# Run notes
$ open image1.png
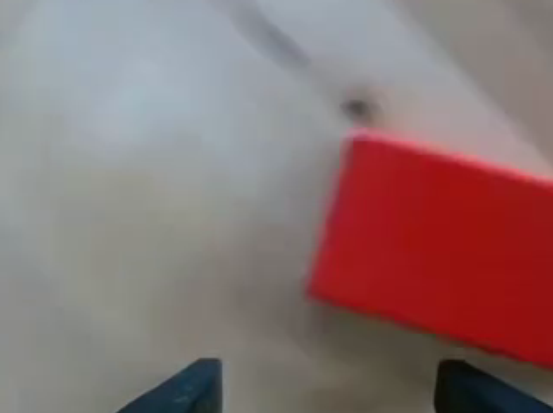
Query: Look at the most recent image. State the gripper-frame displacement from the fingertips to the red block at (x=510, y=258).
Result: Right 1.0 in, up 1.2 in, back 0.4 in
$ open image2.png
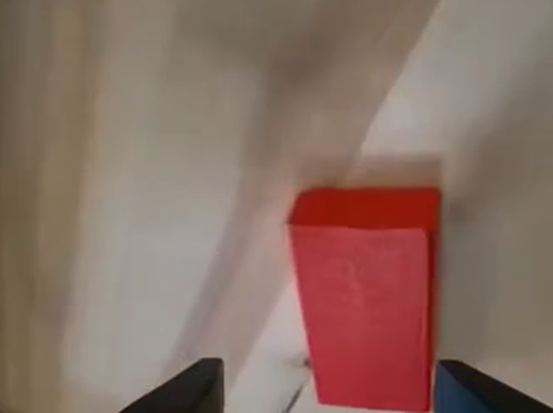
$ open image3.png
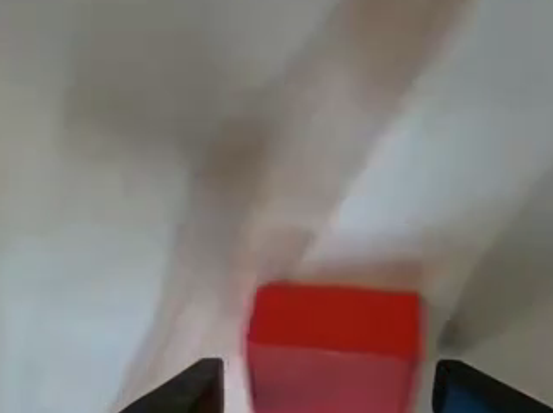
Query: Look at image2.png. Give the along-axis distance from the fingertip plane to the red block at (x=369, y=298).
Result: Approximately 0.8 in
